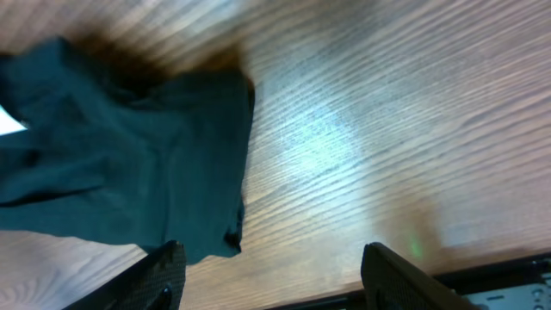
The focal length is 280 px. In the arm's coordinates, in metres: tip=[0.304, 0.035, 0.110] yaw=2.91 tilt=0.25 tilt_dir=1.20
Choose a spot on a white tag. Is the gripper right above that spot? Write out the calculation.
White tag: pixel (14, 127)
Spot straight below the gripper: (280, 94)
Error right in the picture ≈ -0.151 m
Error up in the picture ≈ -0.001 m
Picture right, in the arm's axes = (cos(yaw), sin(yaw)) = (cos(2.91), sin(2.91)) = (-0.973, 0.230)
Picture up, in the arm's axes = (-sin(yaw), cos(yaw)) = (-0.230, -0.973)
Move = error right * picture right + error up * picture up = -0.151 * (-0.973, 0.230) + (-0.001) * (-0.230, -0.973) = (0.147, -0.034) m
Target = tip + move = (0.304, 0.035) + (0.147, -0.034) = (0.451, 0.001) m
Distance to move = sqrt(0.147^2 + (-0.034)^2) = 0.151 m
Lined up (within 0.02 m)? 0.151 >= 0.02, so no
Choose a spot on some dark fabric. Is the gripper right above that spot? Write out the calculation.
Dark fabric: pixel (123, 164)
Spot straight below the gripper: (280, 94)
Error right in the picture ≈ -0.093 m
Error up in the picture ≈ -0.023 m
Picture right, in the arm's axes = (cos(yaw), sin(yaw)) = (cos(2.91), sin(2.91)) = (-0.973, 0.230)
Picture up, in the arm's axes = (-sin(yaw), cos(yaw)) = (-0.230, -0.973)
Move = error right * picture right + error up * picture up = -0.093 * (-0.973, 0.230) + (-0.023) * (-0.230, -0.973) = (0.096, 0.001) m
Target = tip + move = (0.304, 0.035) + (0.096, 0.001) = (0.400, 0.036) m
Distance to move = sqrt(0.096^2 + 0.001^2) = 0.096 m
Lined up (within 0.02 m)? 0.096 >= 0.02, so no
